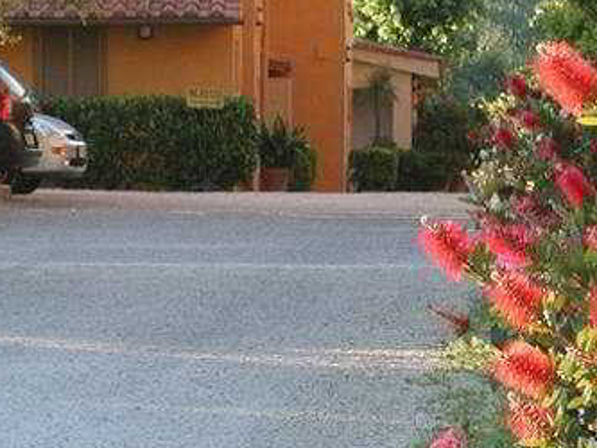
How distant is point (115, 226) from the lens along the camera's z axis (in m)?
23.1

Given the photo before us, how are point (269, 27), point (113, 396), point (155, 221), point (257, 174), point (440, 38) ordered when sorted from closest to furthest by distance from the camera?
point (113, 396)
point (155, 221)
point (257, 174)
point (269, 27)
point (440, 38)

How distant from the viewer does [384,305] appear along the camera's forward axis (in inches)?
615

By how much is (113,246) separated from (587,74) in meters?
16.4

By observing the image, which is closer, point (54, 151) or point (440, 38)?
point (54, 151)

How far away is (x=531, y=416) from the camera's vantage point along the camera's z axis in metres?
4.22

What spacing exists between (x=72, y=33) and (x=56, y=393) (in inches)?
1249

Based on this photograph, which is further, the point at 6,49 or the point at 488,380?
the point at 6,49

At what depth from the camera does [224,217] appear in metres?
25.3

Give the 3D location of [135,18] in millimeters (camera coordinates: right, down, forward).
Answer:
(-2743, -3452, 41756)

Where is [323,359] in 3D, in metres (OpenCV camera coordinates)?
(0.13, 0.70, 12.73)

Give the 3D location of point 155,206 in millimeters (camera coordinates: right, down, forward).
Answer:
(-1616, -192, 27959)

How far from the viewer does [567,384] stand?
4091 mm

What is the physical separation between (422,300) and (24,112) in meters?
14.7

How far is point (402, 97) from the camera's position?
54916 millimetres

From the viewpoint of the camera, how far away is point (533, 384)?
4087 millimetres

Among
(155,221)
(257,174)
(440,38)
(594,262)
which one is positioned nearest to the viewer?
(594,262)

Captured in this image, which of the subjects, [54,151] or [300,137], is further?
[300,137]

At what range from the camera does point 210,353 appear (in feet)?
42.1

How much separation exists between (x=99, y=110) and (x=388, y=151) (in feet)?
42.8

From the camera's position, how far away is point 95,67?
4263 cm

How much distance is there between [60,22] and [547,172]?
30871 millimetres

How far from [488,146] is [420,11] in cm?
4845
